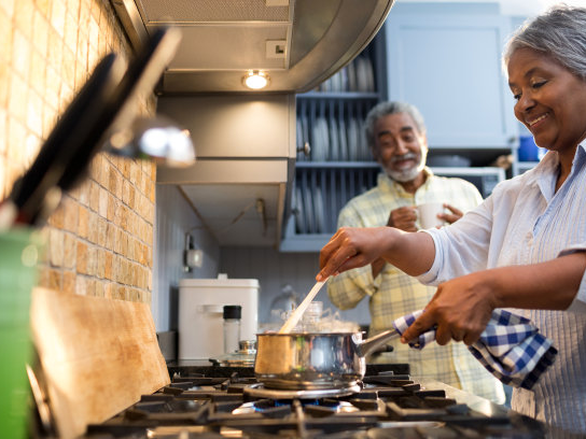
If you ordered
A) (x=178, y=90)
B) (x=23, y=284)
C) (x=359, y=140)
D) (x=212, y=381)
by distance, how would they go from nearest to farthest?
(x=23, y=284)
(x=212, y=381)
(x=178, y=90)
(x=359, y=140)

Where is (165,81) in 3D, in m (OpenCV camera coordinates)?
(-0.31, -0.34, 1.42)

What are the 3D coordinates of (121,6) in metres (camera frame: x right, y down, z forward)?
(-0.30, -0.37, 1.01)

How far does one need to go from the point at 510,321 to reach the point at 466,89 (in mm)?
2136

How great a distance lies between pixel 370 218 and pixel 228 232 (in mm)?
867

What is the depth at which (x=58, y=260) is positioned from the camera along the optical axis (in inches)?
29.5

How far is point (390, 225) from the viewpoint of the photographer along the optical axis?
1926mm

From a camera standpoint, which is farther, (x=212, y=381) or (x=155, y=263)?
(x=155, y=263)

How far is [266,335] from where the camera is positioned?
84 centimetres

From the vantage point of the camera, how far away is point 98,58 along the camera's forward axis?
93 cm

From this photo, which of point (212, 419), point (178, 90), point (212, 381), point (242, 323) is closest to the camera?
point (212, 419)

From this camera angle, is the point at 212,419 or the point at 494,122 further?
the point at 494,122

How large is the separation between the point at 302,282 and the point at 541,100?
2295 mm

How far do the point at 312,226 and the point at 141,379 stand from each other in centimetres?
198

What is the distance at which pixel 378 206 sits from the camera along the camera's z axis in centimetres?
215

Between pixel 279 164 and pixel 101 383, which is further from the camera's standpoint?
pixel 279 164

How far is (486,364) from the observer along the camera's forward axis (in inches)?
33.2

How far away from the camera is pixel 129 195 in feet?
3.70

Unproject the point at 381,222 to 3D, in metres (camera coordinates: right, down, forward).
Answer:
(0.33, 0.01, 2.11)

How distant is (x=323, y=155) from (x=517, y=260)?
192cm

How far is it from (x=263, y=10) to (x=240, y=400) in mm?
704

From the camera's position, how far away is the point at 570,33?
997mm

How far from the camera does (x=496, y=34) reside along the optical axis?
2.75 metres
